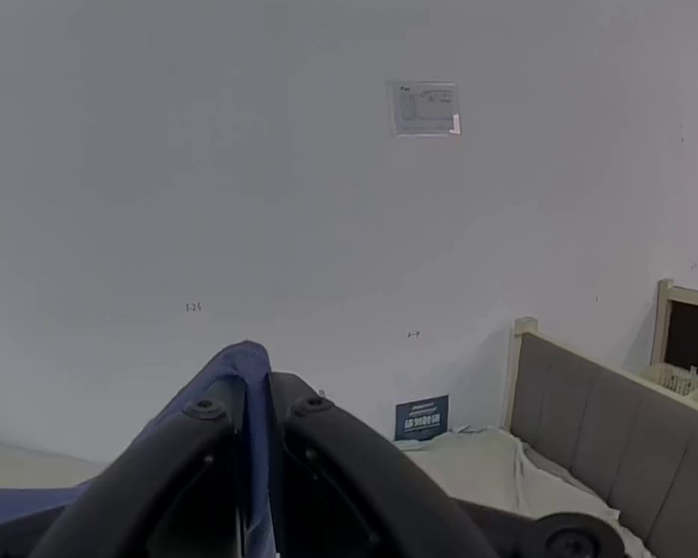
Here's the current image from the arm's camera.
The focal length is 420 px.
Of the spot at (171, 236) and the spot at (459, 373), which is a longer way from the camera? the spot at (459, 373)
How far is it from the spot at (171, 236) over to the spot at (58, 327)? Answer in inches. 16.7 inches
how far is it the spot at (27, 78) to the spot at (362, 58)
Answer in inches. 37.8 inches
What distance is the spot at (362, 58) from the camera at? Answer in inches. 42.3 inches
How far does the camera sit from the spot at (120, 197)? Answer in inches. 38.3 inches
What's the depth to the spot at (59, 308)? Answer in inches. 38.4 inches
